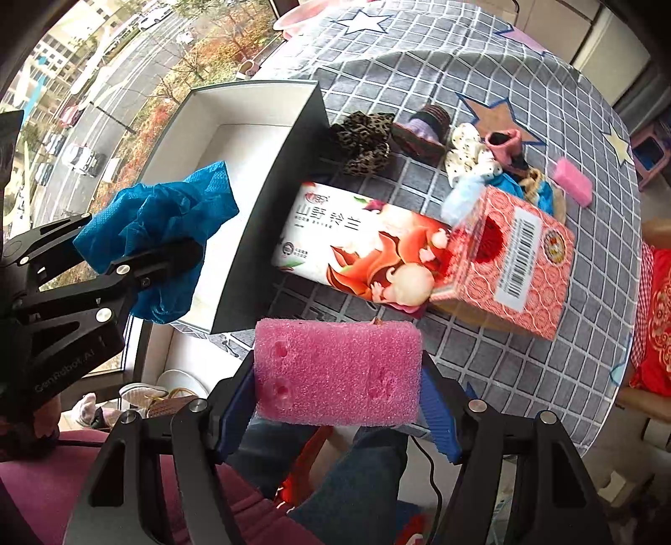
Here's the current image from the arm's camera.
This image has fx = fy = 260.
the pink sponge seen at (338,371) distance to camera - 3.9 inches
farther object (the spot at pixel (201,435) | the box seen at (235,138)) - the box seen at (235,138)
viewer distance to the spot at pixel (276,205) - 9.4 inches
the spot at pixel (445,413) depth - 2.8 inches
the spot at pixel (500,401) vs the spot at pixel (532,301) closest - the spot at pixel (532,301)
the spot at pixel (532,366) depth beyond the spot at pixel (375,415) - 5.7 inches
